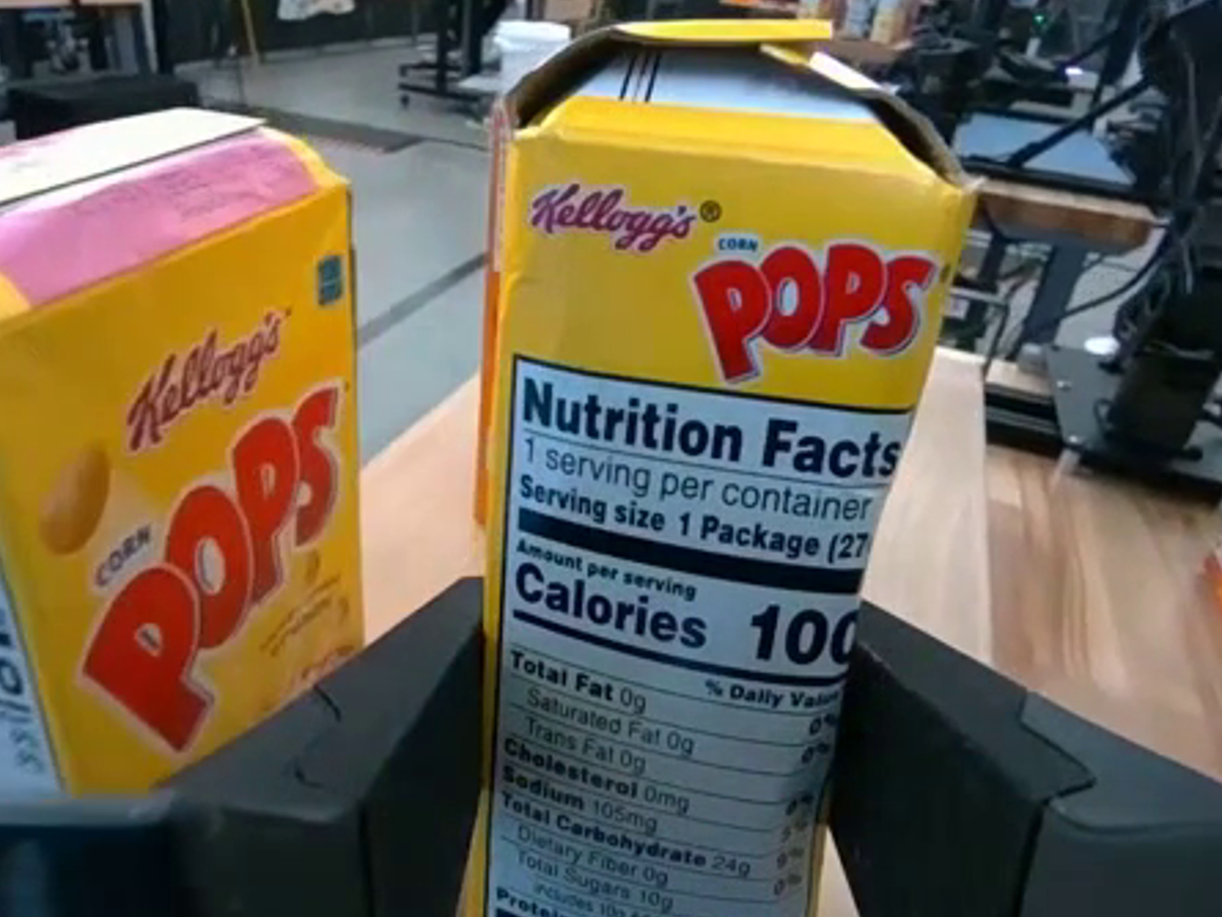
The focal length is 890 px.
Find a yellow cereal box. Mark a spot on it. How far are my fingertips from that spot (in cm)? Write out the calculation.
Where the fingertips would meet: at (653, 621), depth: about 11.0 cm
Yellow cereal box: at (734, 210), depth: about 6.9 cm
Forward = object depth - fingertip depth = 6.9 - 11.0 = -4.1 cm
Right of the fingertips: about 0.3 cm
Down from the fingertips: about -3.9 cm
Straight-line distance = sqrt(forward^2 + right^2 + down^2) = sqrt((-4.1)^2 + 0.3^2 + (-3.9)^2) = 5.7 cm
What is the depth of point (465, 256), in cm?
350.4
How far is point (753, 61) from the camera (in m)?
0.08
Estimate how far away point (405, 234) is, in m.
3.68
